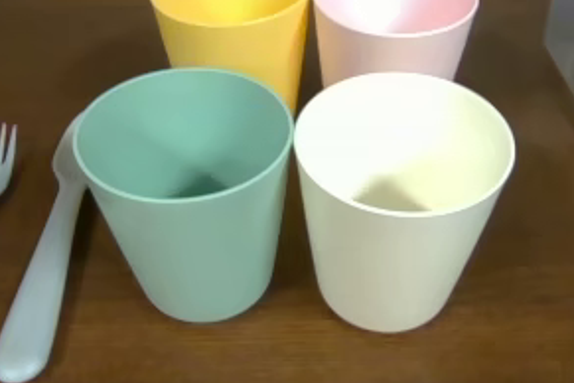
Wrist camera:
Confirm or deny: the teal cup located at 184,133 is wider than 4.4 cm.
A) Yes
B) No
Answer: A
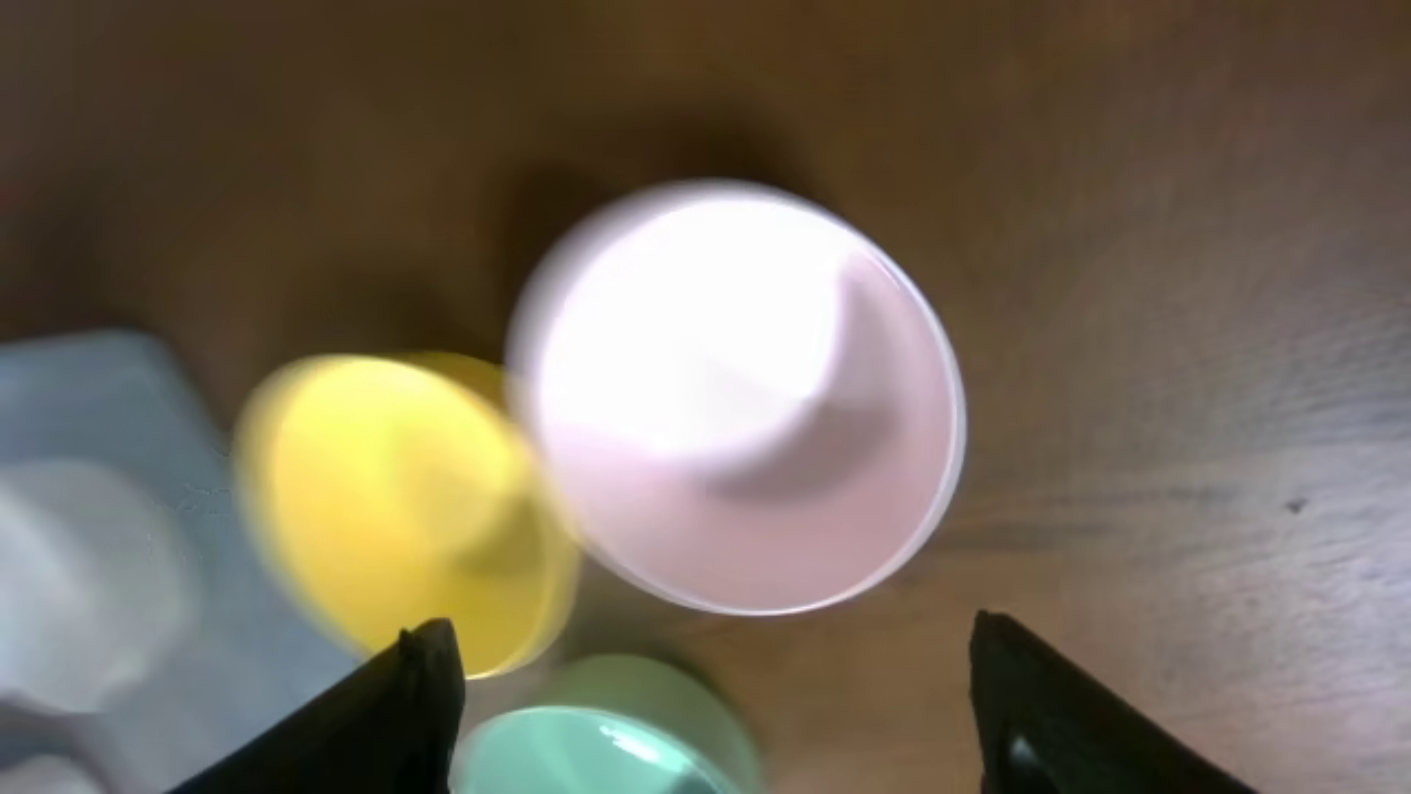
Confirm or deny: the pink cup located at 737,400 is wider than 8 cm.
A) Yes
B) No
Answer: A
